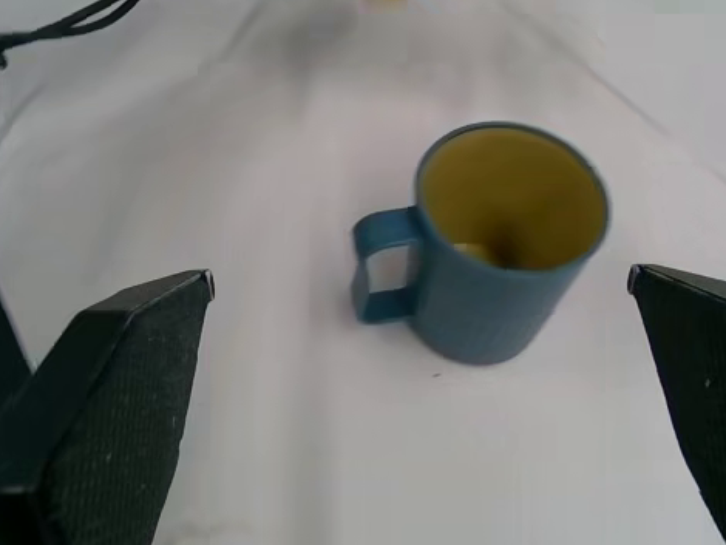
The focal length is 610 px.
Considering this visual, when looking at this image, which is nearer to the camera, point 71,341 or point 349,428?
point 71,341

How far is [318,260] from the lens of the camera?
327 mm

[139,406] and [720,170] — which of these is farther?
[720,170]

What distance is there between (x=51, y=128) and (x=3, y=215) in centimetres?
6.3

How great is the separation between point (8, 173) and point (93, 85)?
0.077 metres

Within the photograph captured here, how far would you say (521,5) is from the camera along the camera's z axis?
1.493 ft

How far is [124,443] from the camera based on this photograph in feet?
0.243

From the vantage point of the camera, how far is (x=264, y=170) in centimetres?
35.8

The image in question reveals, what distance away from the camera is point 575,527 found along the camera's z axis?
257 mm

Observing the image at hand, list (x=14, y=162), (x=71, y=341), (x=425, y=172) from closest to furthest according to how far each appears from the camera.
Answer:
(x=71, y=341), (x=425, y=172), (x=14, y=162)

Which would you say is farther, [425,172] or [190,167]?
[190,167]

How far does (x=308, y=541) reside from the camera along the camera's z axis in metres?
0.259

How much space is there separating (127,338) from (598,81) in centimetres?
42.0

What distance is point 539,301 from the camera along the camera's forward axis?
245mm

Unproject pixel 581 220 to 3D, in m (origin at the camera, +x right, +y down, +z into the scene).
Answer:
(0.093, -0.022, 0.252)

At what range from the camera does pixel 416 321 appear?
294 millimetres

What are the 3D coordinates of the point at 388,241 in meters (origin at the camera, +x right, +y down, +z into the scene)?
(0.010, -0.012, 0.240)

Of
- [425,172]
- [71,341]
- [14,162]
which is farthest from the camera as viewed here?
[14,162]

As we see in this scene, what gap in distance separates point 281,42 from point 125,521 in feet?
1.284

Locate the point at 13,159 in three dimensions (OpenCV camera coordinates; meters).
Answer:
(-0.203, -0.066, 0.361)

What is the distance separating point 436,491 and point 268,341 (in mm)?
105

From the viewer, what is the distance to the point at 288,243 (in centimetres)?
33.2
